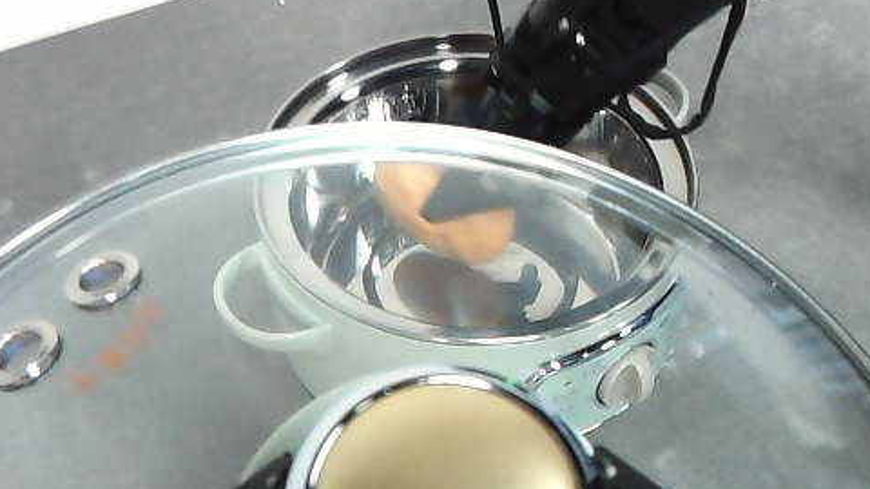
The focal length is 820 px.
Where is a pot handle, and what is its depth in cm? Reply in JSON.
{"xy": [251, 259], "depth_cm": 42.8}
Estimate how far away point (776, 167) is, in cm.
63.5
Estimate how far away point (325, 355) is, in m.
0.41
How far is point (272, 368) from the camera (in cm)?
52.7
